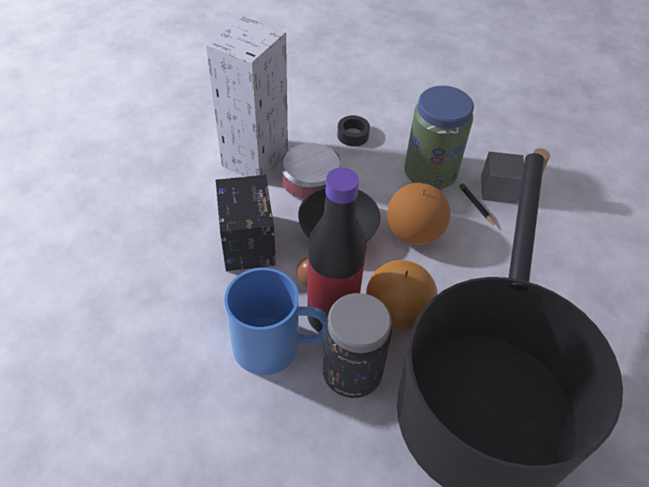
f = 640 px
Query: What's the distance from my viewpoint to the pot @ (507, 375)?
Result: about 28.3 inches
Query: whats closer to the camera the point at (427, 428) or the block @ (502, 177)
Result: the point at (427, 428)
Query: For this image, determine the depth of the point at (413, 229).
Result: about 31.0 inches
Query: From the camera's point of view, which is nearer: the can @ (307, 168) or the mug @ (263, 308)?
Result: the mug
